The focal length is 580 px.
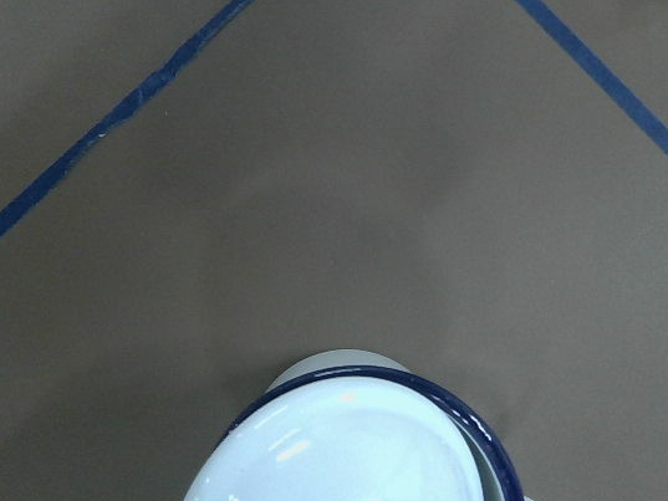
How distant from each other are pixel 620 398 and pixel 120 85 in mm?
295

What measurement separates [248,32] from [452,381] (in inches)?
7.97

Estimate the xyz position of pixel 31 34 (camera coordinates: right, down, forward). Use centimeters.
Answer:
(-15.3, -11.0, 29.2)

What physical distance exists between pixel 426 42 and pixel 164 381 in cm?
21.4

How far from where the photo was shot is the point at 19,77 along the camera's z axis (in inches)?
11.43

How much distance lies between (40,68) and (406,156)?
19.0 centimetres

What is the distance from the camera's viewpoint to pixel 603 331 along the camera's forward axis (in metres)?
0.289

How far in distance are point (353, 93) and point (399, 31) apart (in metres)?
0.040

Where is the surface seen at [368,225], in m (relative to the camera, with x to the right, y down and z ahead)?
(0.017, -0.012, 0.289)

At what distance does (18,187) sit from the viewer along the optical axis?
11.31 inches

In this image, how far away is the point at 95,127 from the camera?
0.949 ft

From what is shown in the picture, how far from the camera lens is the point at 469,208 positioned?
11.43 inches

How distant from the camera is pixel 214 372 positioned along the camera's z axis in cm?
28.5

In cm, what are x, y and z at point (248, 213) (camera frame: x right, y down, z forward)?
(-4.3, -1.9, 28.9)

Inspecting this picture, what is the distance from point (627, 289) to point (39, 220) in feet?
0.969

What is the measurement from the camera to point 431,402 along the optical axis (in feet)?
0.628

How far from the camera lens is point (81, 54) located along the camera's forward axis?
0.291 meters

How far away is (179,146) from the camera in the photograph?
0.290 metres
